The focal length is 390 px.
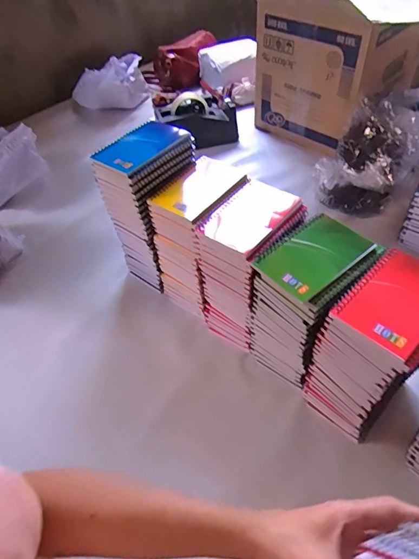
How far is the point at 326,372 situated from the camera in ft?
1.62

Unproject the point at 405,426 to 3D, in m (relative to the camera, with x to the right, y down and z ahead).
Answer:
(0.277, 0.208, 0.558)

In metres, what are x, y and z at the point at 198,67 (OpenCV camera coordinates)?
(-0.033, -0.630, 1.170)

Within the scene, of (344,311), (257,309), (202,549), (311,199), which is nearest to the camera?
(202,549)

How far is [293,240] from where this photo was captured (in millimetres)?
477

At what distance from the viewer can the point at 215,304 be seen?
620 millimetres

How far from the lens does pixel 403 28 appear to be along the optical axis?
77.3 centimetres

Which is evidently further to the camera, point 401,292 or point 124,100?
point 124,100

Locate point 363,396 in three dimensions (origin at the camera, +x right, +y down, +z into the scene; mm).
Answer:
(178, 135, 455)

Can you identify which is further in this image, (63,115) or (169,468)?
(63,115)

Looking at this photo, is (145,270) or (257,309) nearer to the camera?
(257,309)

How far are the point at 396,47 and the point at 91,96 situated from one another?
74.4 centimetres

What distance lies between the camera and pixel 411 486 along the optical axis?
489 mm

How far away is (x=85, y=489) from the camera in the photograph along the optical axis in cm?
32.6

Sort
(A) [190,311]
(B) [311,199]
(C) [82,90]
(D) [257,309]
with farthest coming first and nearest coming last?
(C) [82,90]
(B) [311,199]
(A) [190,311]
(D) [257,309]

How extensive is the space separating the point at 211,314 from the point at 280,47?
615mm

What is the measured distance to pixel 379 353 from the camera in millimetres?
390

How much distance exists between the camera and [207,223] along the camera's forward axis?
0.51 metres

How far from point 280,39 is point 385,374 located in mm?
751

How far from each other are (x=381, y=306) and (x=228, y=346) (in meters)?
0.27

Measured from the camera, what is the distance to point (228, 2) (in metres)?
1.54

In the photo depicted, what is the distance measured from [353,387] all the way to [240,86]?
888 mm

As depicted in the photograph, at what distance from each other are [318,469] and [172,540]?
0.27 m
